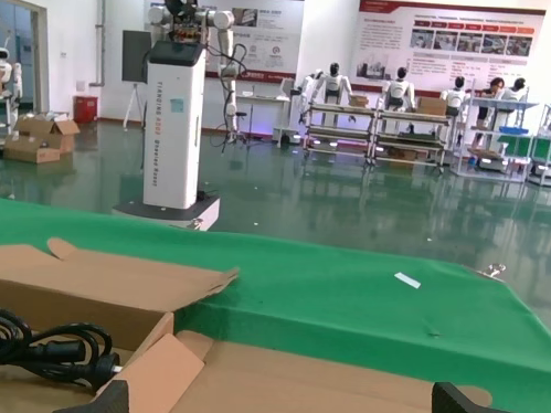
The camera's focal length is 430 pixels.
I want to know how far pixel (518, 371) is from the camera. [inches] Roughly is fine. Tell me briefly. The distance between the lens and pixel (518, 371) is 18 in.
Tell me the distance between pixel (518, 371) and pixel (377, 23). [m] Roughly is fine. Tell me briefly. The vector from pixel (518, 371) to pixel (377, 23) has a length of 6.40 m.
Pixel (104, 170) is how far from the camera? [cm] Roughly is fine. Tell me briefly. Along the camera's viewing axis, pixel (104, 170) is 435 cm out.
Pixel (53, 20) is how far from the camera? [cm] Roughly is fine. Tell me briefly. Pixel (53, 20) lies at roughly 566 cm from the camera.
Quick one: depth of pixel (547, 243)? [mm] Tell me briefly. Pixel (547, 243) sits 3625 mm from the camera.
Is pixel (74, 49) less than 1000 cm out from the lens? Yes.
